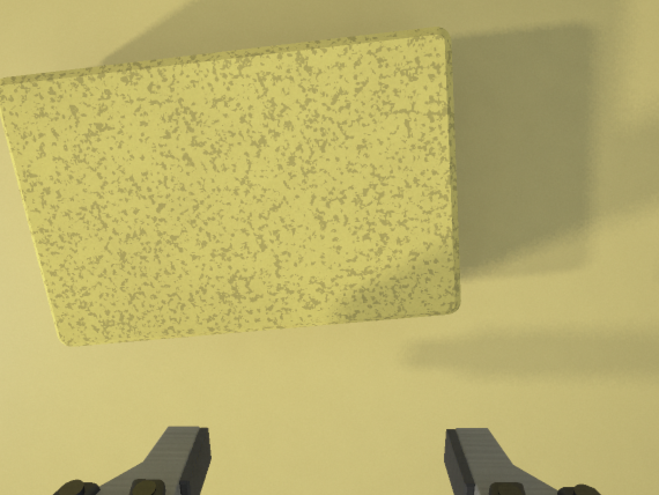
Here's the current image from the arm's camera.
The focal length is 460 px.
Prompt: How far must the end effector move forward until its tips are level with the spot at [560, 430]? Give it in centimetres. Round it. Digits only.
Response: 4

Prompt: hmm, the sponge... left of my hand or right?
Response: left

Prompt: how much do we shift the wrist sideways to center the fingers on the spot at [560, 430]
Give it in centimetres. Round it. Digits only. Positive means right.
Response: 8

